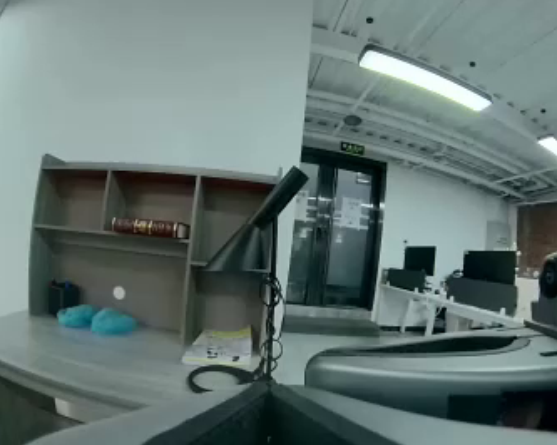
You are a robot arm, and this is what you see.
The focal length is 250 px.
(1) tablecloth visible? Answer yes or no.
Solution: no
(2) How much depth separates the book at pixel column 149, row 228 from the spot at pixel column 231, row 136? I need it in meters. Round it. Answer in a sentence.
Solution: The spot at pixel column 231, row 136 is more remote from the camera than the book at pixel column 149, row 228 by 0.26m.
